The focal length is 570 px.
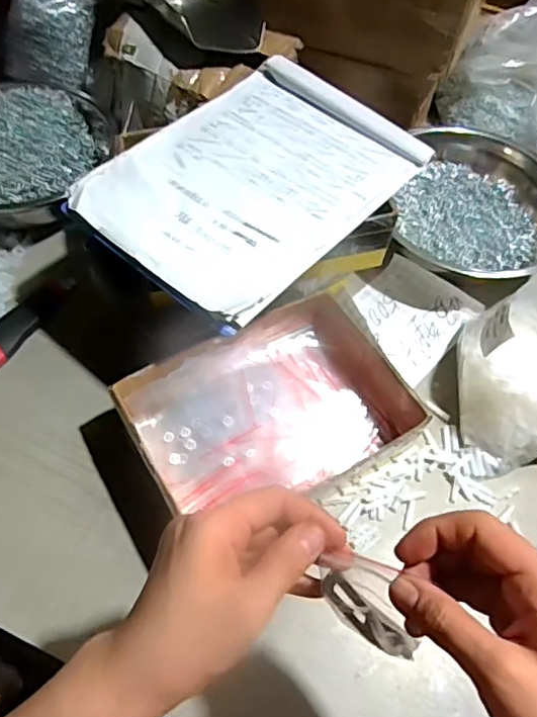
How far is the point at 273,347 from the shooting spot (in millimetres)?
607

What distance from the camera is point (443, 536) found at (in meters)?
0.30

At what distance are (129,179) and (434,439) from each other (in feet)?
1.31

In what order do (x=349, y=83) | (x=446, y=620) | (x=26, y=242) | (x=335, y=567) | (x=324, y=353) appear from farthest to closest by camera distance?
(x=349, y=83), (x=26, y=242), (x=324, y=353), (x=335, y=567), (x=446, y=620)

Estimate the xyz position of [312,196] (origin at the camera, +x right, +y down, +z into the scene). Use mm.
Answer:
(41, -151, 540)

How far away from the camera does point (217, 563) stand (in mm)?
279

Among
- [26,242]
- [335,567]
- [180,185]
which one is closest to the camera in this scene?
[335,567]

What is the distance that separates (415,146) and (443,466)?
1.060 feet

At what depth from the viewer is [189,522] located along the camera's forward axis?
291 mm

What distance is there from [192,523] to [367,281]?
48.4 cm

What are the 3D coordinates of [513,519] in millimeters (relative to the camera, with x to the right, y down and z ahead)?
(238, 157, 563)

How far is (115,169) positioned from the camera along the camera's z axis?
21.41 inches

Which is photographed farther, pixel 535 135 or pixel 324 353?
pixel 535 135

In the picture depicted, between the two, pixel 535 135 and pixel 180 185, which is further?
pixel 535 135

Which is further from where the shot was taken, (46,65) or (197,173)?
(46,65)

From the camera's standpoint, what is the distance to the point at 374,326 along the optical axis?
0.67m

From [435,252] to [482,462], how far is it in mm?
266

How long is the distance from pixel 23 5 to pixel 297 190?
1.667 ft

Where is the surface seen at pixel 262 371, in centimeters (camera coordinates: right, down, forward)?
(-0.6, 1.4, 58.2)

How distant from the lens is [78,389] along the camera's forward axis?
1.938ft

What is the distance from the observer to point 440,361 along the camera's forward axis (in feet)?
2.14

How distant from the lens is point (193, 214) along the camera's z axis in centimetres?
52.4

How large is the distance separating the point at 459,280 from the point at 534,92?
1.026 feet
